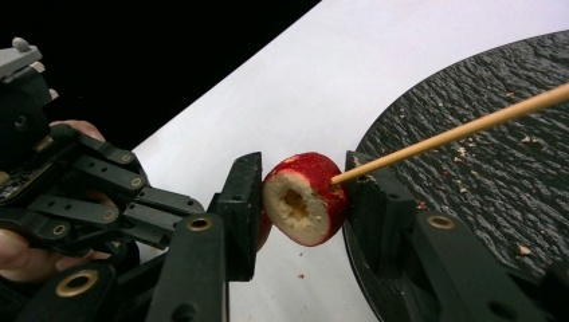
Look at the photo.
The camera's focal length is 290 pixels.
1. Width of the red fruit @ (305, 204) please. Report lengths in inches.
1.1 inches
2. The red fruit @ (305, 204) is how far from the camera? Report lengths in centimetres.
9.3 centimetres
